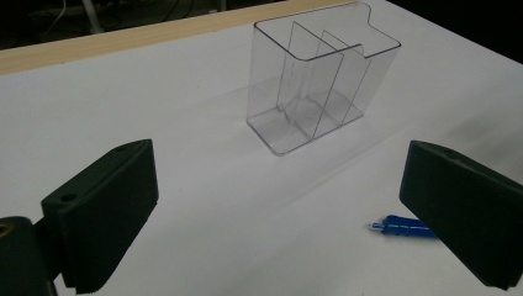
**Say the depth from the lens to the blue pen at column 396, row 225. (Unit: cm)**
Roughly 20.7 cm.

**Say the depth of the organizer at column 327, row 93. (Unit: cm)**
Roughly 21.9 cm.

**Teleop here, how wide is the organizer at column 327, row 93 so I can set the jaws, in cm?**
Approximately 14.3 cm.

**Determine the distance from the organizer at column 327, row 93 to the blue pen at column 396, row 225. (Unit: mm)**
Best guess: 117 mm.

